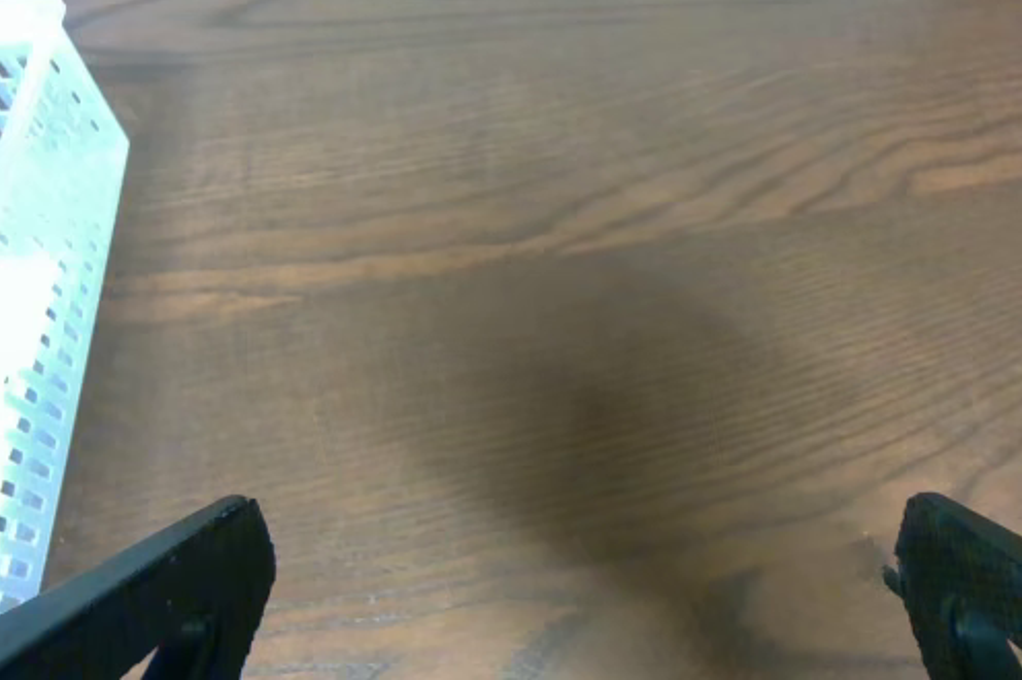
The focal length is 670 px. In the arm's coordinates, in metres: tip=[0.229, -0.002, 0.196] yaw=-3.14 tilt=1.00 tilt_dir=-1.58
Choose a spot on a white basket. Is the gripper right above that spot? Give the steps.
White basket: at (21, 134)
Where the gripper would land: (557, 669)
Error right in the image ≈ -0.237 m
Error up in the image ≈ 0.191 m
Image right, in the arm's axes = (cos(yaw), sin(yaw)) = (cos(-3.14), sin(-3.14)) = (-1.000, -0.002)
Image up, in the arm's axes = (-sin(yaw), cos(yaw)) = (0.002, -1.000)
Move = error right × image right + error up × image up = -0.237 × (-1.000, -0.002) + 0.191 × (0.002, -1.000) = (0.237, -0.191) m
Goal = tip + move = (0.229, -0.002) + (0.237, -0.191) = (0.466, -0.193) m
Distance to move = √(0.237² + (-0.191)²) = 0.304 m
Lined up (within 0.02 m)? 0.304 ≥ 0.02, so no
